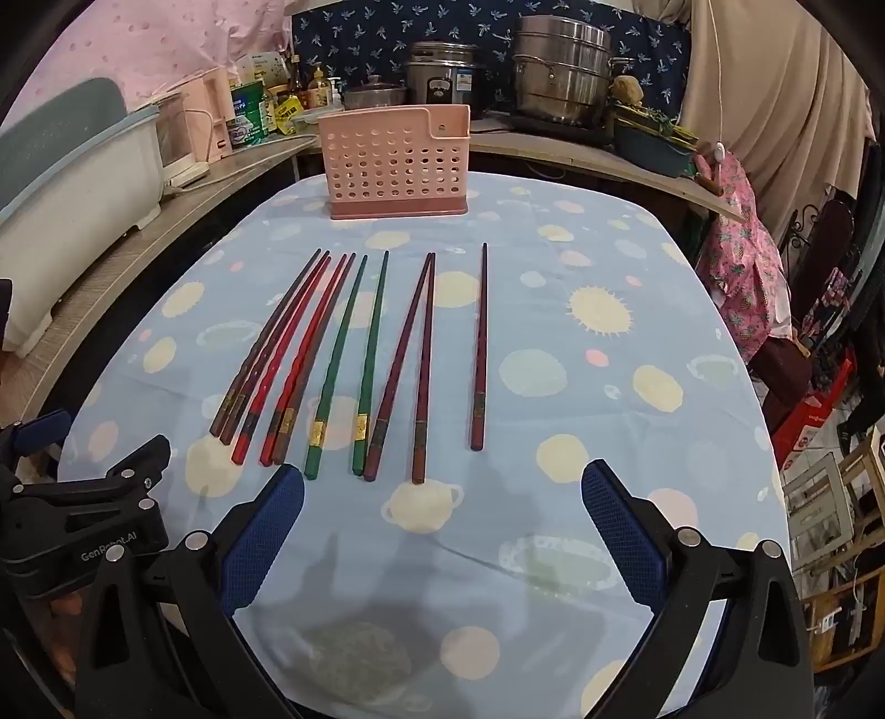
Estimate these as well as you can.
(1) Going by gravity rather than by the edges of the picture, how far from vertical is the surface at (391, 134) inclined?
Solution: 0 degrees
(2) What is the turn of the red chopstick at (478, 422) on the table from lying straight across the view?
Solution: 84 degrees
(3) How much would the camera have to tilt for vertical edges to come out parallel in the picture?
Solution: 48 degrees
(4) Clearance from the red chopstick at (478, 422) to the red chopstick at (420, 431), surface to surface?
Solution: 2.8 centimeters
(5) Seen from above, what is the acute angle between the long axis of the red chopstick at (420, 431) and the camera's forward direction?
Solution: 1 degree
